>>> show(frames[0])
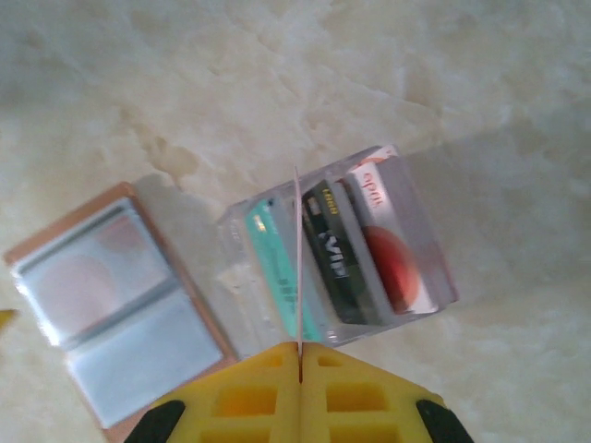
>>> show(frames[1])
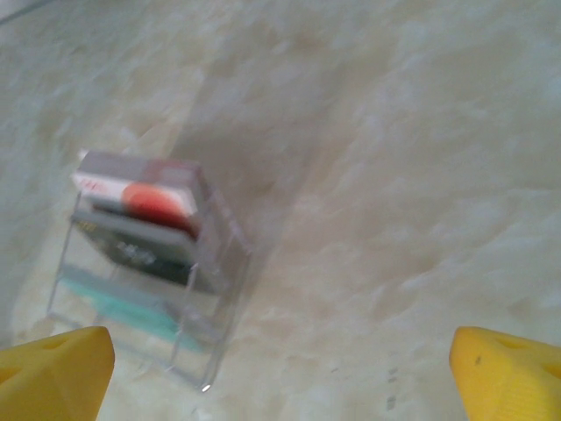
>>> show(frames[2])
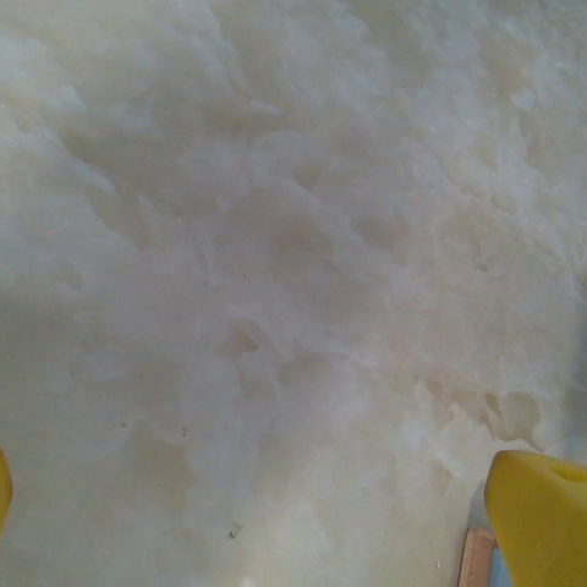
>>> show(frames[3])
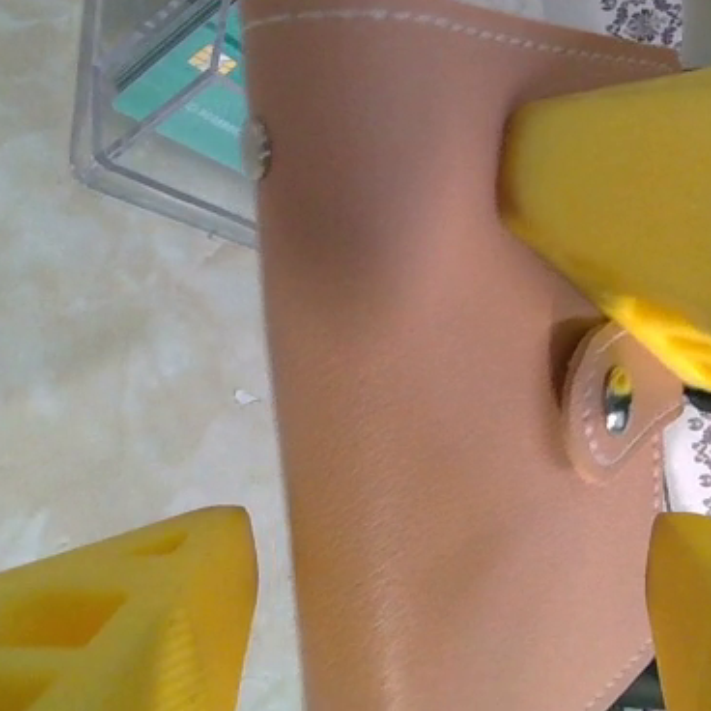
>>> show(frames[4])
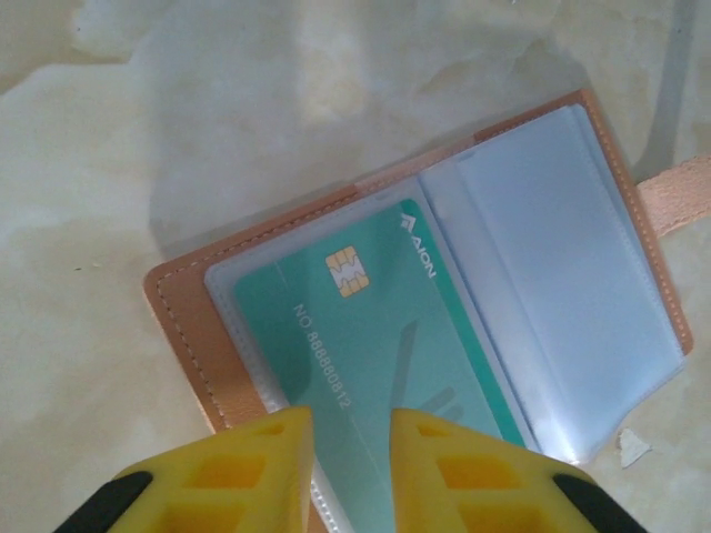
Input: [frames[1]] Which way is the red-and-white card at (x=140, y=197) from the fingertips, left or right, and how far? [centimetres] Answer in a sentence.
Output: Measured sideways from the fingers, the position of the red-and-white card at (x=140, y=197) is 7.8 cm left.
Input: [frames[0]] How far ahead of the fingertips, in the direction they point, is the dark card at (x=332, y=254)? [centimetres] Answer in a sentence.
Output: The forward distance from the fingertips along the approach axis to the dark card at (x=332, y=254) is 12.6 cm.
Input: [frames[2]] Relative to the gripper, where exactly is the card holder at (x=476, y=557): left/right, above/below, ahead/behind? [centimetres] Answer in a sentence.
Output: Measured from the fingertips in the gripper frame, the card holder at (x=476, y=557) lies 9.9 cm right, 11.8 cm down and 6.7 cm forward.
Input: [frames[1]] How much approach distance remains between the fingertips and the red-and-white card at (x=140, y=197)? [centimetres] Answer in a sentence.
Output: The along-axis distance from the fingertips to the red-and-white card at (x=140, y=197) works out to 10.8 cm.
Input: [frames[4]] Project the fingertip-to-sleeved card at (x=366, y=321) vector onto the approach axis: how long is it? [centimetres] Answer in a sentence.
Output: Measured along the approach axis, the fingertips are short of the sleeved card at (x=366, y=321) by 2.3 cm.
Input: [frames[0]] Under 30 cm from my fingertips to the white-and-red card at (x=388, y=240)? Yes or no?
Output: yes
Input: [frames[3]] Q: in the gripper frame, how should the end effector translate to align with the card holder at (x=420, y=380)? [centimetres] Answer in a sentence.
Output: To aim the arm at the card holder at (x=420, y=380), jog it 0.4 cm left and 2.3 cm up.
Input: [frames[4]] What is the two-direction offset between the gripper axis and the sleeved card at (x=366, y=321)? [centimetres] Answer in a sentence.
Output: To center the sleeved card at (x=366, y=321) on the tool axis, the gripper moves 0.4 cm right and 1.3 cm up.
